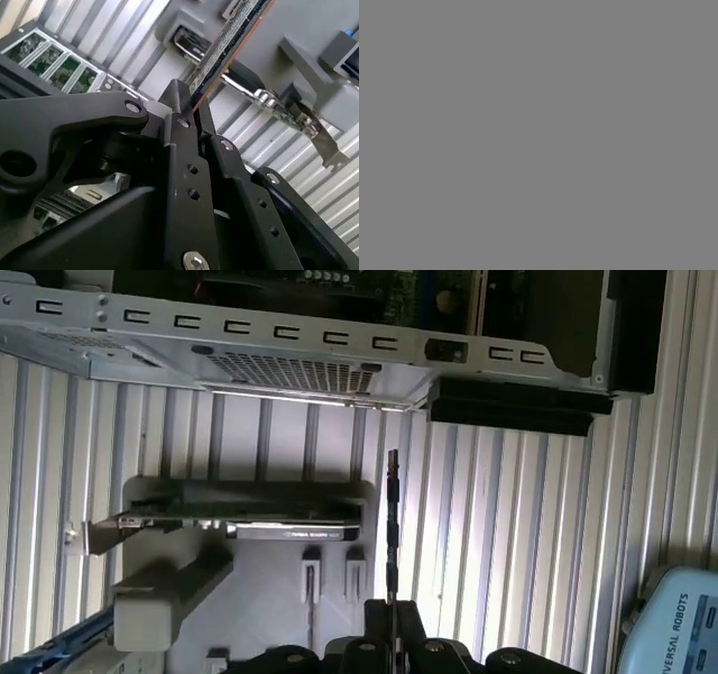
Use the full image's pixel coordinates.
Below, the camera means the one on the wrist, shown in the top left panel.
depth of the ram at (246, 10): 12.8 centimeters
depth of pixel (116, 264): 6.5 centimeters
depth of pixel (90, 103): 9.7 centimeters
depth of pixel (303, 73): 27.8 centimeters
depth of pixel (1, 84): 22.7 centimeters
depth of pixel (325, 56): 34.2 centimeters
